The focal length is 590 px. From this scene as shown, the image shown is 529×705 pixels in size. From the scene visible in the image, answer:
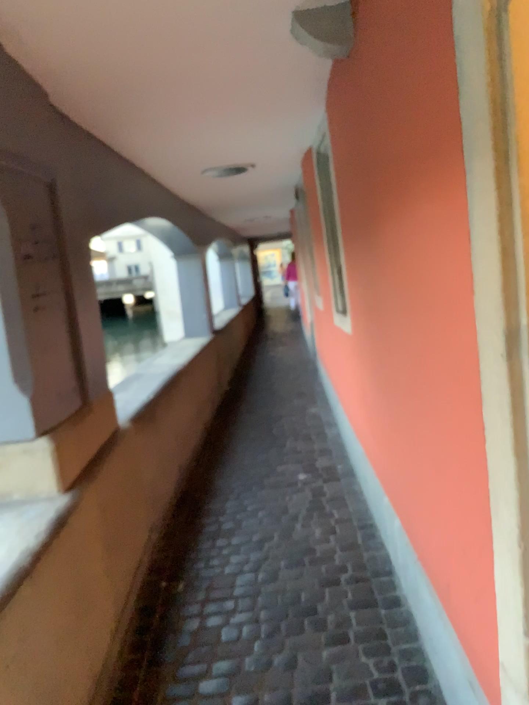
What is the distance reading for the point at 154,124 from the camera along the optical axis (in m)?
2.76

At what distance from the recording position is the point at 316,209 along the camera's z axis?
401 centimetres

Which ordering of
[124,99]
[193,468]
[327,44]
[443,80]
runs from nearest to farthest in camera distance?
1. [443,80]
2. [327,44]
3. [124,99]
4. [193,468]

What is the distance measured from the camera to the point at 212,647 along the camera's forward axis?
7.04ft

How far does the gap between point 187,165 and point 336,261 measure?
1147mm

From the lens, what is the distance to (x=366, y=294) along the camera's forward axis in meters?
2.33

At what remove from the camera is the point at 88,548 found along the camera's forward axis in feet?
6.57

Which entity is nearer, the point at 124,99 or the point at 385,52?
the point at 385,52

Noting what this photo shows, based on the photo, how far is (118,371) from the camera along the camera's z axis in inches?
151

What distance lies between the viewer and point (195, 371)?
4.95 metres

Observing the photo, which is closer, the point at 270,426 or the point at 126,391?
the point at 126,391

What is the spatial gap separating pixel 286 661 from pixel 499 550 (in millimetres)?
1203

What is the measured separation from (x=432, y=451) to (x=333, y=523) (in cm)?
157

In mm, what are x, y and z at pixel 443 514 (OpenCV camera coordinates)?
(459, 433, 1509)

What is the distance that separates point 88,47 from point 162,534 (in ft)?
7.46

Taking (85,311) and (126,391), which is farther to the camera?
(126,391)

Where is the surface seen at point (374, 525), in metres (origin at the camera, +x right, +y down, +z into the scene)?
(0.52, 0.85, 2.79)

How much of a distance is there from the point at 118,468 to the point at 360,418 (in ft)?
4.02

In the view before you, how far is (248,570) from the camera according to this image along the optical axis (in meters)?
2.65

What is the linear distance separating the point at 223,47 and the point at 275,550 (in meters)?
2.14

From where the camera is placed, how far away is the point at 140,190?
3695 millimetres

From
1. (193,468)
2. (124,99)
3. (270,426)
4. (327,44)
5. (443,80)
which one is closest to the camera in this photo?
(443,80)

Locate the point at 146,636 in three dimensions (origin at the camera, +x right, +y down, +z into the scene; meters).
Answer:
(-0.45, 1.12, 2.28)
